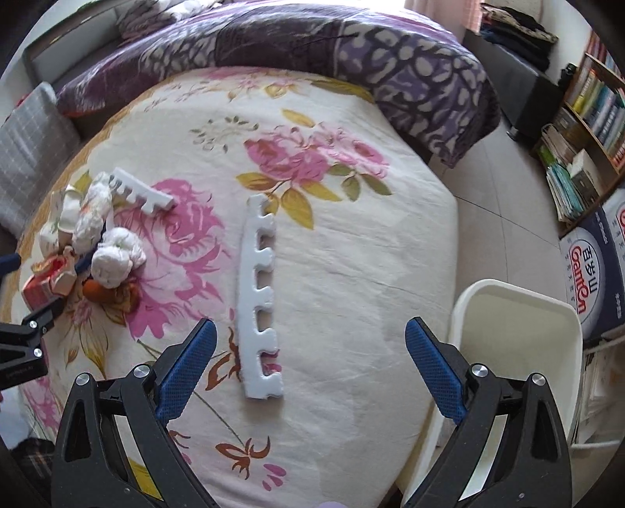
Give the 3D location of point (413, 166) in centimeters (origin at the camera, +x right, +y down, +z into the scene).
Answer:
(11.5, -10.0, 24.5)

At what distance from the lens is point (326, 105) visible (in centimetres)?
27.0

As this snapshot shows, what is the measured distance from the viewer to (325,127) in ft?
0.804

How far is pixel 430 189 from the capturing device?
21.4 centimetres

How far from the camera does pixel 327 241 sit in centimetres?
18.3

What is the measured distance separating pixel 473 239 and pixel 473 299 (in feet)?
1.406

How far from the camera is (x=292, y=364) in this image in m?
0.145

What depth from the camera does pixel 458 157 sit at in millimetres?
406

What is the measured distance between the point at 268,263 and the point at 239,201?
7.1 centimetres

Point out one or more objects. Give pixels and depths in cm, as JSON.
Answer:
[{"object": "purple patterned quilt", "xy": [352, 51], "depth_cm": 30.5}, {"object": "cream floral bedspread", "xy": [332, 274], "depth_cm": 17.2}, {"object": "tiled floor", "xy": [504, 188], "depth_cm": 58.7}]

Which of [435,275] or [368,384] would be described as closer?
[368,384]

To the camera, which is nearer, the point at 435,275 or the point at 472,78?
the point at 435,275

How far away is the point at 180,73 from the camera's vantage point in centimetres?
37.4

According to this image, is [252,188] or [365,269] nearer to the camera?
[365,269]

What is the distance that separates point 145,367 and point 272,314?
10.0 cm

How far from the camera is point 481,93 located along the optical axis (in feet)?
0.970

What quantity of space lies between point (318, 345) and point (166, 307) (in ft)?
0.388

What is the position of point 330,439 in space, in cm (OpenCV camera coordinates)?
(1.1, 12.0, 12.2)
